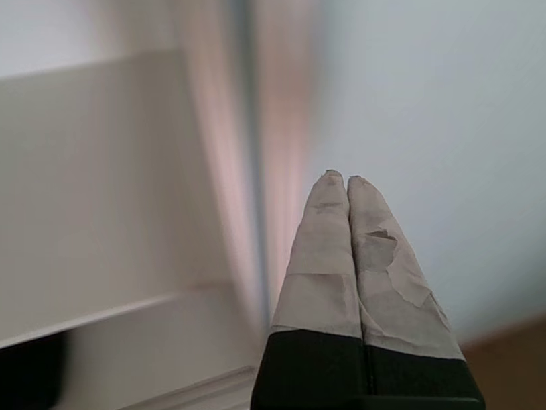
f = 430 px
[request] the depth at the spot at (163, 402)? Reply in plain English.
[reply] Its depth is about 940 millimetres.
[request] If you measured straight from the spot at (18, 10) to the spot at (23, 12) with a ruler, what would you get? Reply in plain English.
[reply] roughly 6 millimetres
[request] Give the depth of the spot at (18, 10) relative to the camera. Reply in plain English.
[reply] Roughly 675 millimetres from the viewpoint.
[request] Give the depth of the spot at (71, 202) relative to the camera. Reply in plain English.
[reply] Its depth is about 658 millimetres.
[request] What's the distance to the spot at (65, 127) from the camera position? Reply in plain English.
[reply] It's roughly 751 millimetres from the lens.
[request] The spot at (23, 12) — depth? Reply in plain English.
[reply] Depth: 679 millimetres.
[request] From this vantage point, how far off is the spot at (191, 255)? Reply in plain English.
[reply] Close to 601 millimetres.
